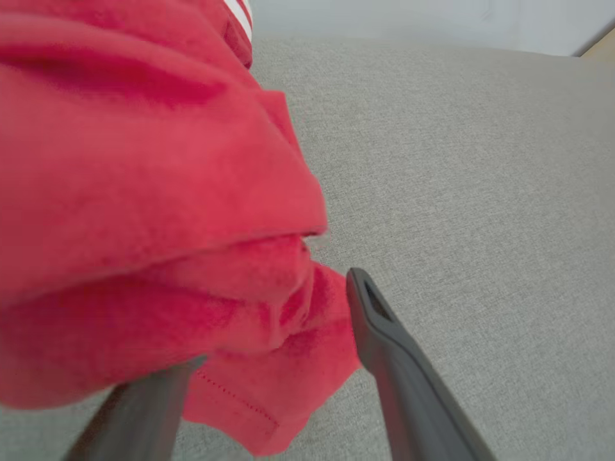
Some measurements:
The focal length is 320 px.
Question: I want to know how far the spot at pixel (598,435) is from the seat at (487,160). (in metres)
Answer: approx. 0.18 metres

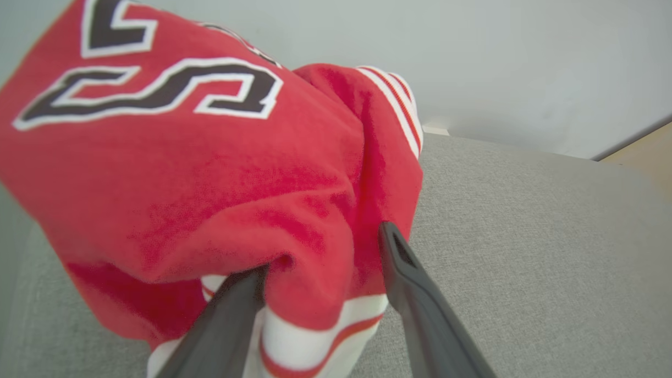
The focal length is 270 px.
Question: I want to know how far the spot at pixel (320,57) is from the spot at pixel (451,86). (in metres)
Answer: approx. 0.23 metres

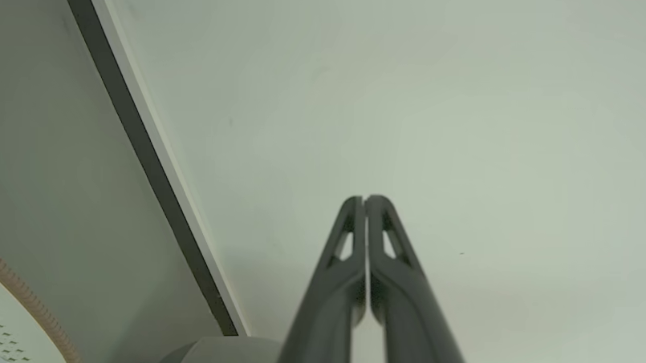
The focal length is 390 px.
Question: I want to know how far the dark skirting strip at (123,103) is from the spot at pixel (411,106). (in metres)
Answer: approx. 0.49 metres

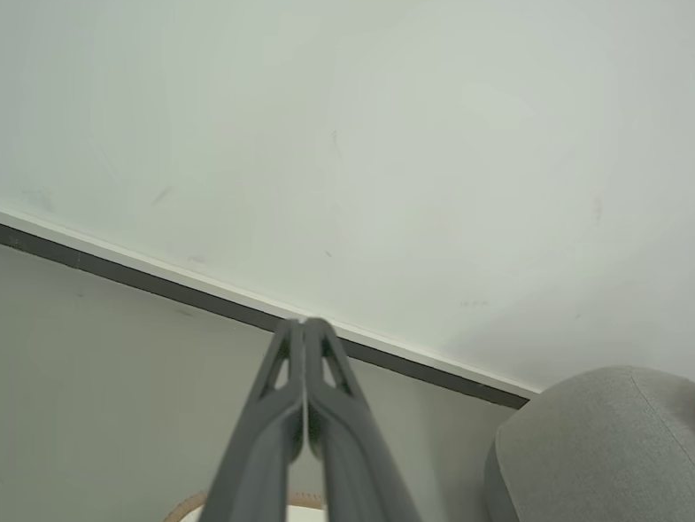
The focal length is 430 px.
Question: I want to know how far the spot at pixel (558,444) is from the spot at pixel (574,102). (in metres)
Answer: approx. 0.45 metres

